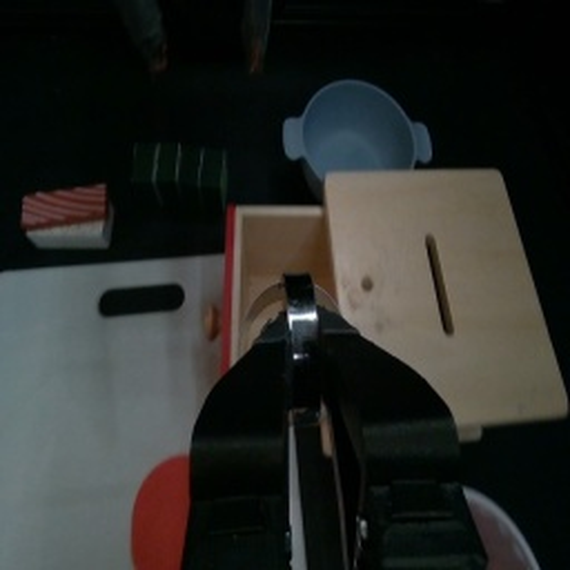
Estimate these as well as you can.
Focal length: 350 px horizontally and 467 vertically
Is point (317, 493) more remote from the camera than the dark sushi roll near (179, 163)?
No
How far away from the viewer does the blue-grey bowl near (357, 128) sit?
About 398 mm
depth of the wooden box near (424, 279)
About 233 mm
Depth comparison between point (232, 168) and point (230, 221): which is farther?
Point (232, 168)
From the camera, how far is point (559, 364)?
About 342 mm
